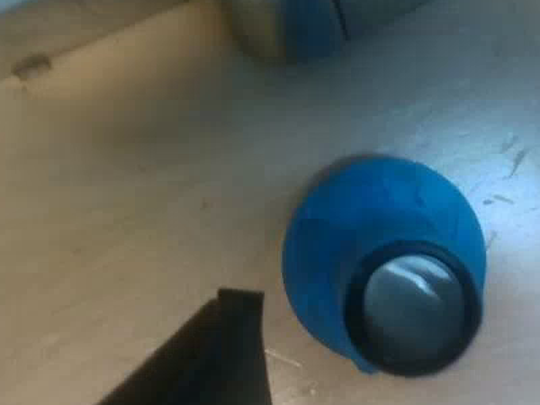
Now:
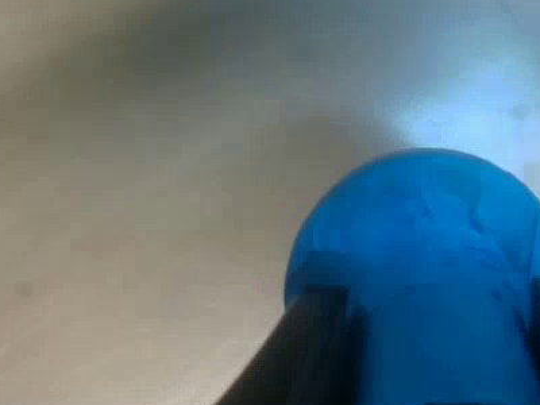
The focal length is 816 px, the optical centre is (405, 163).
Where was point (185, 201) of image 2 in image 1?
hidden
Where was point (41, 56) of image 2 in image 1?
[126, 185]
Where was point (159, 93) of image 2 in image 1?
[240, 235]
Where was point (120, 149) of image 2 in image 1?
[192, 287]
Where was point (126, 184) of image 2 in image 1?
hidden
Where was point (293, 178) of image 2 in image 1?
hidden
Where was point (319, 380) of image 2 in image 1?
on the gripper
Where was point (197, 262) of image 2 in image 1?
out of view
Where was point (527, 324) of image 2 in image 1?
on the gripper
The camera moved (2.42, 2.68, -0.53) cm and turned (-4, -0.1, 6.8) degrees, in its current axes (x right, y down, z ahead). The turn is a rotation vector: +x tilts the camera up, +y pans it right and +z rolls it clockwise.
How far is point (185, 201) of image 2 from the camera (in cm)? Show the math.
Match in image 1: hidden, so can't triangulate
Depth by eye ≈ 21.8 cm
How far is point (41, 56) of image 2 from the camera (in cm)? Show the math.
Match in image 1: (126, 185)
Lens distortion: small
Without the rotation = (126, 185) rotated by (4, 0.1, -6.8) degrees = (129, 161)
Disparity in y = 161 - 56 = 105 px
Pixels from centre = 161 - 163 = -2 px
Depth = (focal length * move down - pixels from centre * move ahead) / disparity = (816 * 2.68 - (-2) * (-0.53)) / 105 = (2186.88 - 1.06) / 105 = 2185.82 / 105 = 20.8 cm
